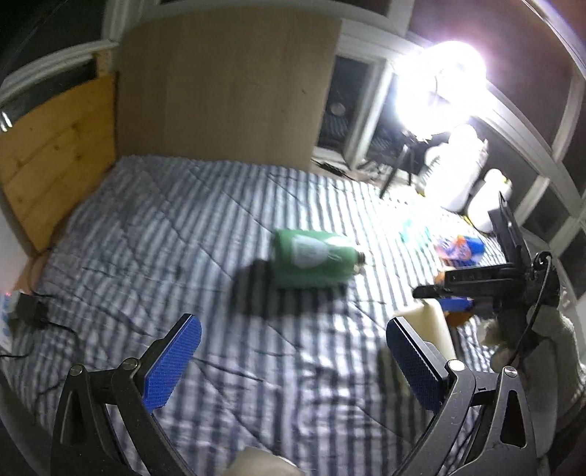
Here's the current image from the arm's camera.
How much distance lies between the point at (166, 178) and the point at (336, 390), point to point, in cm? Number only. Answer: 49.2
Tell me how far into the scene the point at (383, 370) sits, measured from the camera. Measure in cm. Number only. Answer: 24.2
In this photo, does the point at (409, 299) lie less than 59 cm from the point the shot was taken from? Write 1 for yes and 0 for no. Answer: 1
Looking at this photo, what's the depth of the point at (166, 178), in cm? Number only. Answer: 41.7
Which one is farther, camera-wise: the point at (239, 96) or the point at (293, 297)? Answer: point at (239, 96)
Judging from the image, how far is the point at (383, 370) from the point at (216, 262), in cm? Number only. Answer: 27.1
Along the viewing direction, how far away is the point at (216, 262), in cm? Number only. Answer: 31.0
